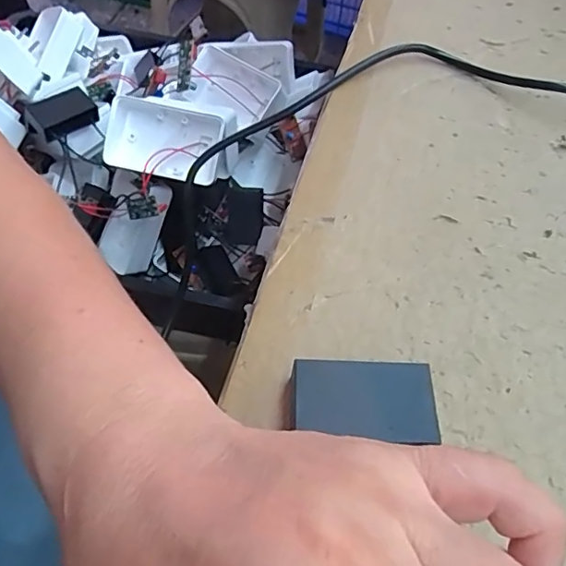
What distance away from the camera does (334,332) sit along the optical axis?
8.33 inches

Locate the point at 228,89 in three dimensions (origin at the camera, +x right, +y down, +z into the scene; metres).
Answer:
(-0.049, -0.176, 0.476)

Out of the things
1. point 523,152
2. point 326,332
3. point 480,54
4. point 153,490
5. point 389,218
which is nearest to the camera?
point 153,490

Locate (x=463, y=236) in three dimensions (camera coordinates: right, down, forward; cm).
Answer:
(8.2, -2.1, 24.0)

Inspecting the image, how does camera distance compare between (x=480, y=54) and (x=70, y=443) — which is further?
(x=480, y=54)

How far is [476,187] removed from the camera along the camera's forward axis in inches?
10.03

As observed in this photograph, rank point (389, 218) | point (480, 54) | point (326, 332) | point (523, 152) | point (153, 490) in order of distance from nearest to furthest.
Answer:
point (153, 490) → point (326, 332) → point (389, 218) → point (523, 152) → point (480, 54)

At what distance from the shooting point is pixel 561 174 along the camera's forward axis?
0.864ft

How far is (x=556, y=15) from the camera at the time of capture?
340 mm

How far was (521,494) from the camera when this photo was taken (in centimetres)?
12.5

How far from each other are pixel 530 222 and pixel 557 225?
0.040 feet

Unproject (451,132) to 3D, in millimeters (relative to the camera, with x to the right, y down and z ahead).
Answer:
(88, -79, 274)

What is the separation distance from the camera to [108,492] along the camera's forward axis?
0.127m

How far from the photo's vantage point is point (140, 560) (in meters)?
0.108

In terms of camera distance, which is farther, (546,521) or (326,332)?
(326,332)

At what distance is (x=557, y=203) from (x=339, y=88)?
126 mm

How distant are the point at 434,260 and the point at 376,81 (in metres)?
0.119

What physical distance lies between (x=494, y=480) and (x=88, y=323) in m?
0.126

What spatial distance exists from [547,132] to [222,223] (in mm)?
279

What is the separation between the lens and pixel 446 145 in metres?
0.270

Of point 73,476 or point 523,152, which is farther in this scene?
point 523,152

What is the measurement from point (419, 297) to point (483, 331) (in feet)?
0.094

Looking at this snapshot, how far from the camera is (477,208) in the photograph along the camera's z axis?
249mm
